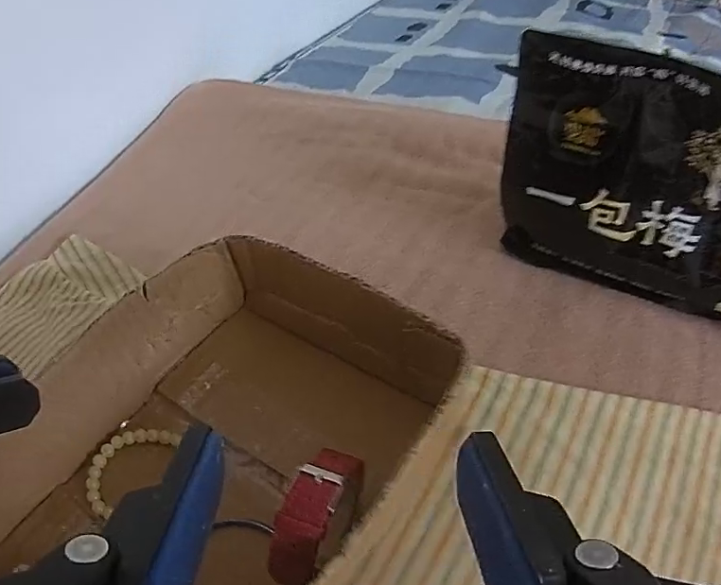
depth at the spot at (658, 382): 30 centimeters
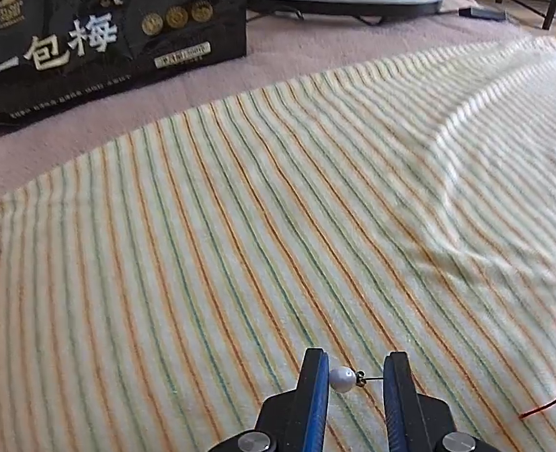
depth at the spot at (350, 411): 14 centimeters
